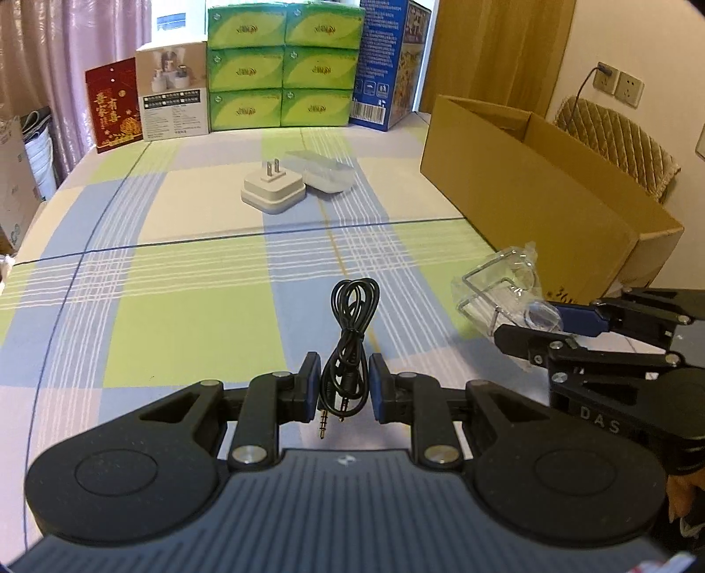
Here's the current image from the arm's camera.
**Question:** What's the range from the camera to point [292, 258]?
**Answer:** approx. 31.7 cm

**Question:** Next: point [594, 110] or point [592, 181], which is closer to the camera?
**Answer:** point [592, 181]

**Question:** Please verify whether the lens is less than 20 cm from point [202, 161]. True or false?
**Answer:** false

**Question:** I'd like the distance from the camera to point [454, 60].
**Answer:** approx. 65.9 cm

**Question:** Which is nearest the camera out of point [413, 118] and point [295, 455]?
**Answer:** point [295, 455]

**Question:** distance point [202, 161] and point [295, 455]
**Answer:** approx. 49.0 cm

